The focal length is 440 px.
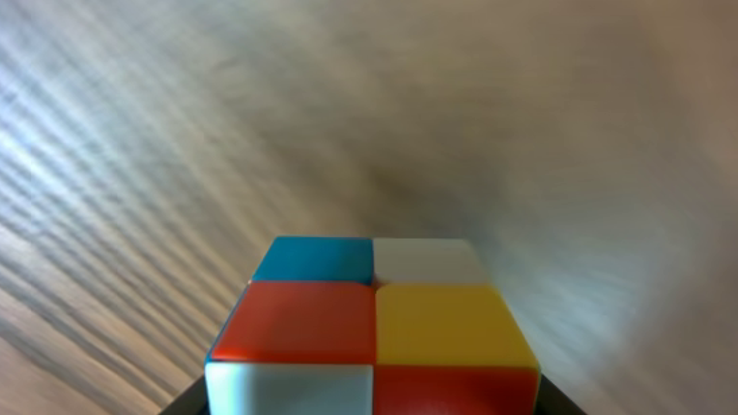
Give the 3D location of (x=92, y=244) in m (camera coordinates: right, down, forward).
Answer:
(-0.093, 0.013, 0.148)

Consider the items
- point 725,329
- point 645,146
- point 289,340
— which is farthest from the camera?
point 725,329

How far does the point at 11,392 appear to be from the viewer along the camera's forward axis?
0.538 ft

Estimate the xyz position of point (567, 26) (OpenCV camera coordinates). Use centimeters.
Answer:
(6.3, -5.8, 13.8)

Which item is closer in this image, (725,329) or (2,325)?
(2,325)

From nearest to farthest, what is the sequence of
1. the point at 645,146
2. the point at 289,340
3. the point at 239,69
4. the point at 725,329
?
1. the point at 289,340
2. the point at 239,69
3. the point at 645,146
4. the point at 725,329

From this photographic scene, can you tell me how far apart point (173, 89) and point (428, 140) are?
0.081m

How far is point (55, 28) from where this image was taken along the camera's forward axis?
4.94 inches

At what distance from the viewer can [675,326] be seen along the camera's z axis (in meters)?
0.182

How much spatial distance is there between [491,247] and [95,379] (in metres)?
0.158

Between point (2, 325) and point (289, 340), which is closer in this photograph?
point (289, 340)

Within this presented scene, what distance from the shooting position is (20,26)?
12.5 centimetres

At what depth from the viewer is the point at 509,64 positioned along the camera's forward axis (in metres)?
0.140

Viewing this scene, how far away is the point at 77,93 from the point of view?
0.431ft

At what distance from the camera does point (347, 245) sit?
10.4cm

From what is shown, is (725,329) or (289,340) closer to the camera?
(289,340)

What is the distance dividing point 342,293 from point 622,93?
0.408 feet

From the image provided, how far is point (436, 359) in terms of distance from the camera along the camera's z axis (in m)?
0.066

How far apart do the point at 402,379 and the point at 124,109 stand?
11.9 centimetres

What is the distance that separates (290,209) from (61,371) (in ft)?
0.353

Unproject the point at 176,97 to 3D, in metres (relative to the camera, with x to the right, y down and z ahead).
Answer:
(-0.059, -0.033, 0.134)

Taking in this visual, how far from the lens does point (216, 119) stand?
13.8cm

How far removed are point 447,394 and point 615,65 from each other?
12.9cm
